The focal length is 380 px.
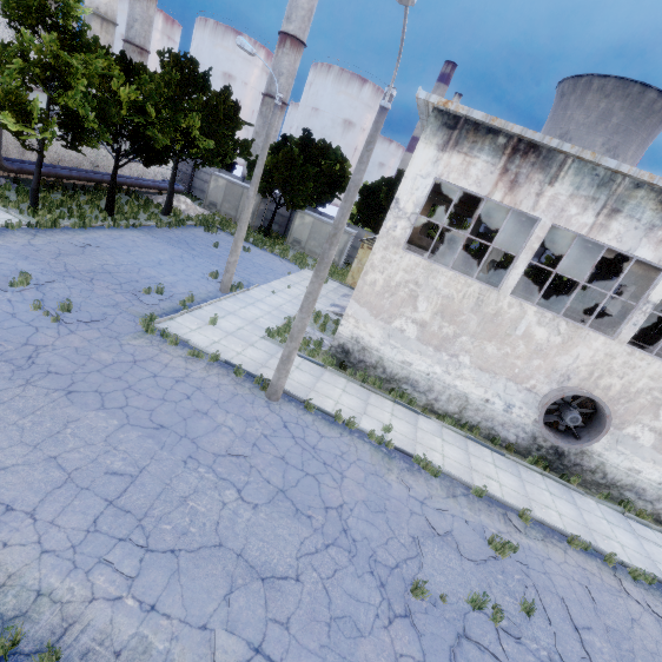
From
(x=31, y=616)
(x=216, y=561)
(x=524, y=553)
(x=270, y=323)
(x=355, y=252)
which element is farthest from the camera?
(x=355, y=252)

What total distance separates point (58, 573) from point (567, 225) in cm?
1553

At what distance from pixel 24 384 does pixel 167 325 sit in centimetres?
457

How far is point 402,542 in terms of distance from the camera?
344 inches

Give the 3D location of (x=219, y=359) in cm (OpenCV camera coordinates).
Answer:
(-385, 101, 1278)

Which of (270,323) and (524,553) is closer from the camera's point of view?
(524,553)

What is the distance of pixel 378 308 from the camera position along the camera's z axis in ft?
48.7

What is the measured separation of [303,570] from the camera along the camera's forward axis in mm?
7145

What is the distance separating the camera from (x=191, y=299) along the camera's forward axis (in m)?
16.0

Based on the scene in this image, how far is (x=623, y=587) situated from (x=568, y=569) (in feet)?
5.27

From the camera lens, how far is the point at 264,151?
16.3 metres

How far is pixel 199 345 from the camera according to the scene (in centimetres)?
1288

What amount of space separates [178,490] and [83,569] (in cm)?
212

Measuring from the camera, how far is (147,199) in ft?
98.8

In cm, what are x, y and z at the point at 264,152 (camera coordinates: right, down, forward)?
(-291, -766, 1636)

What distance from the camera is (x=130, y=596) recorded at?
5.62 meters

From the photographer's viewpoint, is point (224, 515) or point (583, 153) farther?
point (583, 153)

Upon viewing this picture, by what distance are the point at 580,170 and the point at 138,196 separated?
2958cm

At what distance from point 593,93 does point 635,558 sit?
326 feet

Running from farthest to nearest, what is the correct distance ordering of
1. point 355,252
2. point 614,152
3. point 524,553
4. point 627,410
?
point 614,152 > point 355,252 > point 627,410 > point 524,553

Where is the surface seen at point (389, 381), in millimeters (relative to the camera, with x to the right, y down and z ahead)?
(2358, 2083, 15545)

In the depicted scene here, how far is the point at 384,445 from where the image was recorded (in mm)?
12026

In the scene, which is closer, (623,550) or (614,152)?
(623,550)
